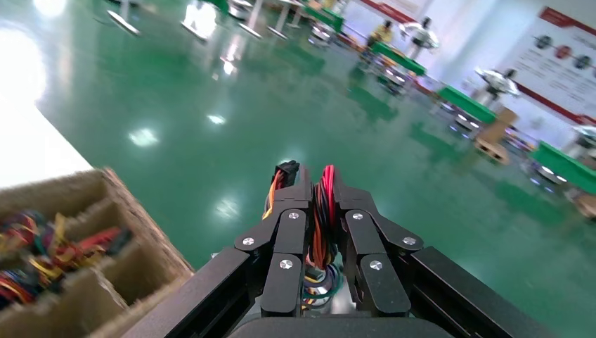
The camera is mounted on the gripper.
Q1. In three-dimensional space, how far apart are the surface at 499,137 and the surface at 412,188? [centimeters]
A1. 253.3

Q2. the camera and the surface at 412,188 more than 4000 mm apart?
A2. nope

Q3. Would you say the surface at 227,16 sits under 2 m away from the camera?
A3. nope

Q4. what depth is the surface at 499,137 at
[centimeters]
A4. 430.8

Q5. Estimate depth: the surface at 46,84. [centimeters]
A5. 184.6

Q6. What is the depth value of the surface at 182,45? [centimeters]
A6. 300.2

